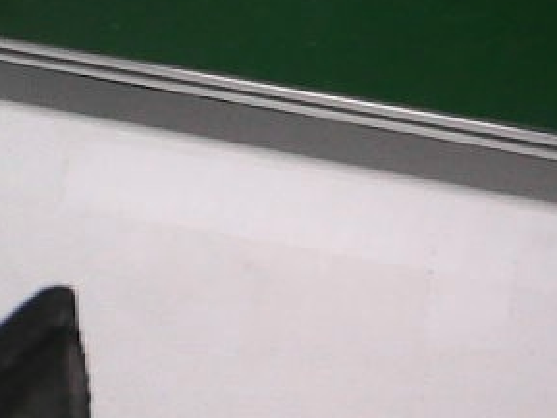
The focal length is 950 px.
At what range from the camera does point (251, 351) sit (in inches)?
14.39

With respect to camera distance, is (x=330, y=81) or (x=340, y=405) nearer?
(x=330, y=81)

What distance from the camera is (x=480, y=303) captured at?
0.354 metres

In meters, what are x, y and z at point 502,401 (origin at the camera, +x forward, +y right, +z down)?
(0.343, 0.079, 0.068)

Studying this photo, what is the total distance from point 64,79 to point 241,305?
12.8 cm

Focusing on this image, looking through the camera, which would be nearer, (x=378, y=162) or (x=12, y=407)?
(x=12, y=407)

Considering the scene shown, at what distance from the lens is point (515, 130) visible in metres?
0.299

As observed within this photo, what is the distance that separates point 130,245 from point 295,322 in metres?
0.075

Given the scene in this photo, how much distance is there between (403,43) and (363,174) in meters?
0.077

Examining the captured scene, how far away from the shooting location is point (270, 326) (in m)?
0.367

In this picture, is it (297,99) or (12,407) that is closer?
(12,407)

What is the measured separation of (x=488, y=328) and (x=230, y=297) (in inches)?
3.86

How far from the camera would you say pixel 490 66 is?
0.305 m

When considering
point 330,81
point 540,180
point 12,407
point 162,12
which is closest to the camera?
point 12,407

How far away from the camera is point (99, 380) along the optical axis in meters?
0.374

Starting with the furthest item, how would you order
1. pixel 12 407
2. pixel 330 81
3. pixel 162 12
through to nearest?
1. pixel 162 12
2. pixel 330 81
3. pixel 12 407

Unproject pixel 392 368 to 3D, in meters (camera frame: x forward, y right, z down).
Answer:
(0.353, 0.042, 0.058)

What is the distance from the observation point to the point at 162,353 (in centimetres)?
37.2

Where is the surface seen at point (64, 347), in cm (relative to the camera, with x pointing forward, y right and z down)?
(10.8, -2.3, 1.5)

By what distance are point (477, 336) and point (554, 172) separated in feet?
0.227

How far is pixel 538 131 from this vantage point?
0.297 m

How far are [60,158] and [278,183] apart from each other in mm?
93

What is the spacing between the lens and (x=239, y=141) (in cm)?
39.2
